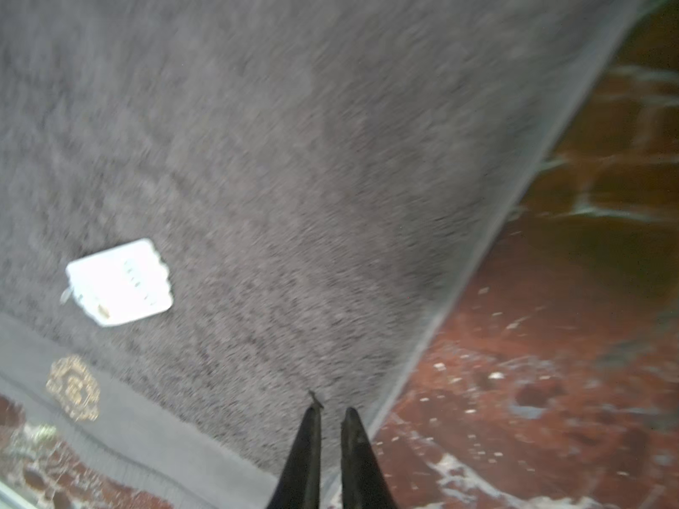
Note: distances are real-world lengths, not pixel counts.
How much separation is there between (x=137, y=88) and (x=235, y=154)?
5.8 cm

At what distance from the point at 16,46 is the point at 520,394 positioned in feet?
1.05

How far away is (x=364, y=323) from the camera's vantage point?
16.4cm

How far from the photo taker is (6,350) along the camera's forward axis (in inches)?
7.94

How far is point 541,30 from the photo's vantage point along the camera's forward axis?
0.13 m

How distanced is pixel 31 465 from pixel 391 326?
1.045ft

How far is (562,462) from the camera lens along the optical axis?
0.17 m

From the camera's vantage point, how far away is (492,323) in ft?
0.52

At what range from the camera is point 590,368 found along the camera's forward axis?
0.510 ft

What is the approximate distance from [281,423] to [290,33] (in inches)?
7.94

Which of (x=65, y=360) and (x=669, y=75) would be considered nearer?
(x=669, y=75)

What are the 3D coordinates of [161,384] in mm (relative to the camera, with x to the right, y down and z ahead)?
(-118, 80, 183)

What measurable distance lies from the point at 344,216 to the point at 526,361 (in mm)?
123

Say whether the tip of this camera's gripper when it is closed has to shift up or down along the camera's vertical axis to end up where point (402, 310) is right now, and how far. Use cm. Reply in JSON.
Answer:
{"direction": "up", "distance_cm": 2.2}

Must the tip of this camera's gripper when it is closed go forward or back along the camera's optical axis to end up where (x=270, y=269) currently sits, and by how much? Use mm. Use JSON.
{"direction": "forward", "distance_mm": 61}

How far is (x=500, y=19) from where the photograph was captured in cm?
13.0

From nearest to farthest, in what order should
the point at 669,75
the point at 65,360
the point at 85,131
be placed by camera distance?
the point at 669,75 → the point at 85,131 → the point at 65,360

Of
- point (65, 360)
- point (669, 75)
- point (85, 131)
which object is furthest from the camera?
point (65, 360)

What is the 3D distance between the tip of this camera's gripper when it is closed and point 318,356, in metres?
0.07

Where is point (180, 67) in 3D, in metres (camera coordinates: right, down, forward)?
(-0.077, -0.085, 0.137)

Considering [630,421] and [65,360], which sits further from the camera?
[65,360]

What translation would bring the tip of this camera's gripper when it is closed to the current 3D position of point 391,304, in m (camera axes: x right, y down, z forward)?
(0.033, -0.025, 0.067)

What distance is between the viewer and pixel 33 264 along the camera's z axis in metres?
0.17

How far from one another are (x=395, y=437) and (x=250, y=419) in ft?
0.30

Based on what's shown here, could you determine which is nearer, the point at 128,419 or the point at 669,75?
the point at 669,75

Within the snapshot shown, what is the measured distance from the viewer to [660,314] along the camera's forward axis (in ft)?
0.48

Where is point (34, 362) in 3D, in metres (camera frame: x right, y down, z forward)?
(-0.225, 0.074, 0.200)
